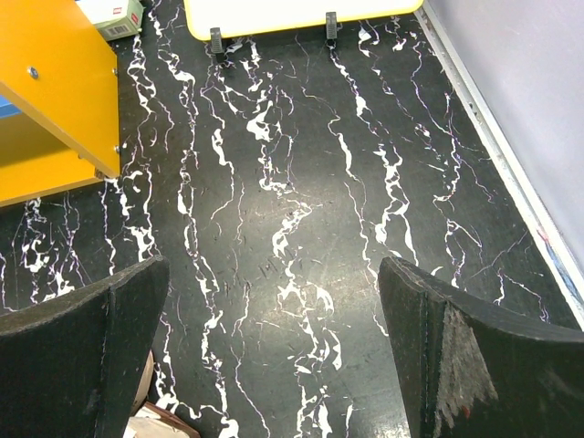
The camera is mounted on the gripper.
- the surface at (70, 388) or the surface at (370, 196) farther away: the surface at (370, 196)
- distance from camera to the surface at (260, 300): 36cm
- the surface at (446, 418) distance to camera: 9cm
- depth of the surface at (259, 412): 33cm
